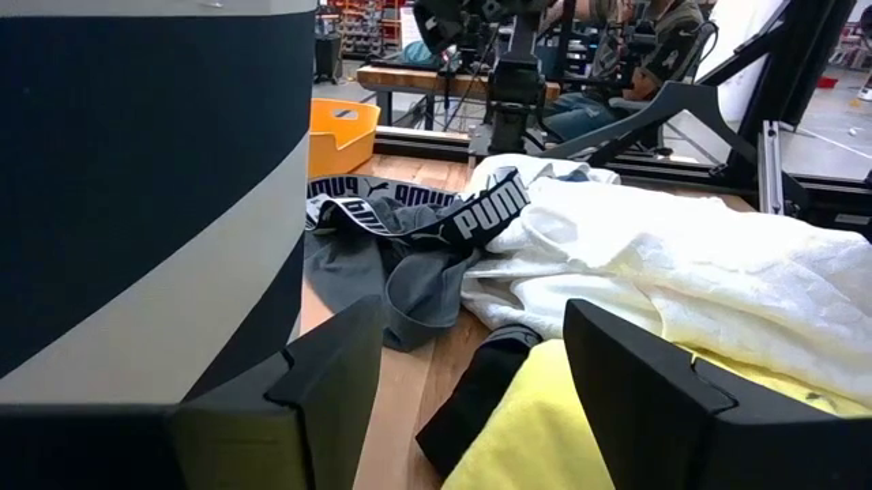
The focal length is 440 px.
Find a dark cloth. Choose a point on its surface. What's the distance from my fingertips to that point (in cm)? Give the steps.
Where the fingertips would meet: pixel (480, 325), depth ≈ 11.0 cm
Dark cloth: pixel (450, 433), depth ≈ 25.4 cm
Forward = object depth - fingertip depth = 25.4 - 11.0 = 14.4 cm
Right of the fingertips ≈ -0.4 cm
Down from the fingertips ≈ 8.8 cm
Straight-line distance = √(forward² + right² + down²) = √(14.4² + (-0.4)² + 8.8²) = 16.9 cm
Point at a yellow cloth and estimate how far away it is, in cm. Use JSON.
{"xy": [534, 451], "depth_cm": 20.3}
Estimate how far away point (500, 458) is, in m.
0.205
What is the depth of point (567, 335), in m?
0.109
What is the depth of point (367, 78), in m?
1.843
